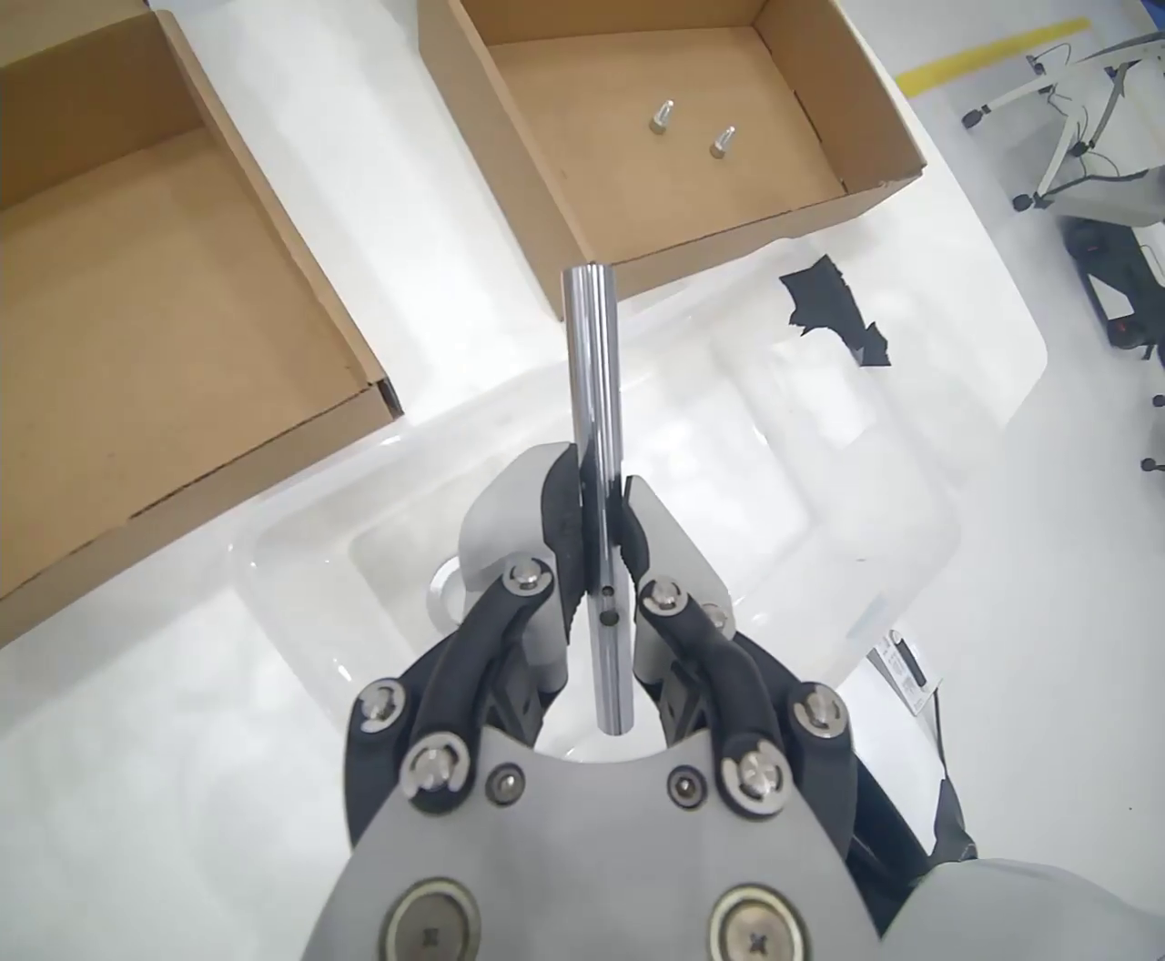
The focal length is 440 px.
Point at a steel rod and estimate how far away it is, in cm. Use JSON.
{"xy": [591, 364], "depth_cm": 11.9}
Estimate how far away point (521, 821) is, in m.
0.056
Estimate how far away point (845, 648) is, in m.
0.335
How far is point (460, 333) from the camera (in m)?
0.270
